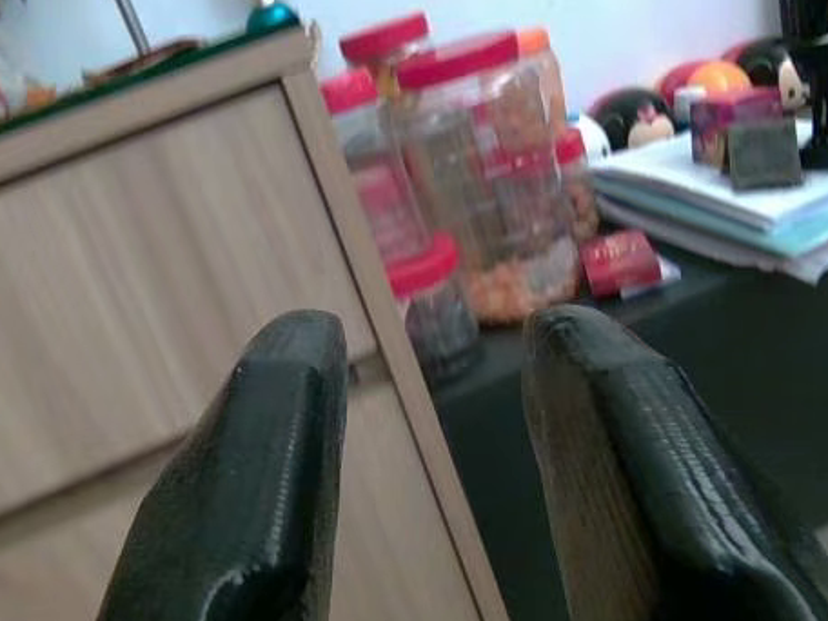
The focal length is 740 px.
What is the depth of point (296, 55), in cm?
35.9
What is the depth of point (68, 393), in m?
0.377
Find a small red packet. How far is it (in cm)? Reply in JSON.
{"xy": [620, 262], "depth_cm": 71.6}
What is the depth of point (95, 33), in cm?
82.8
